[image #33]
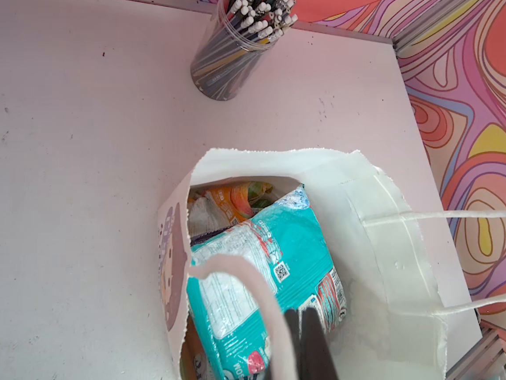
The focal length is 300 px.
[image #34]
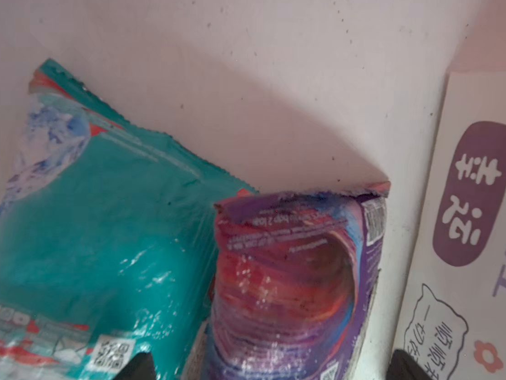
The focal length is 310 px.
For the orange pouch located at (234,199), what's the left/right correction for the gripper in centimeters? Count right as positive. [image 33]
-5.6

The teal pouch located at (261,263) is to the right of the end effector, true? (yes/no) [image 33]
No.

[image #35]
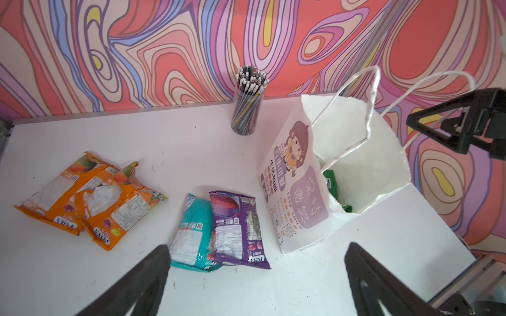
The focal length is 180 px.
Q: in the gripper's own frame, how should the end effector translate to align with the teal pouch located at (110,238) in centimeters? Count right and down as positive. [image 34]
-5.2, -3.0

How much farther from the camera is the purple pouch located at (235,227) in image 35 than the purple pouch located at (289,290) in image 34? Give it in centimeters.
27.4

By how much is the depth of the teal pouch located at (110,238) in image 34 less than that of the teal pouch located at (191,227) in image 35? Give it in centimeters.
27.3

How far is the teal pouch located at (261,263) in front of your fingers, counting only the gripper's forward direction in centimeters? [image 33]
11.6

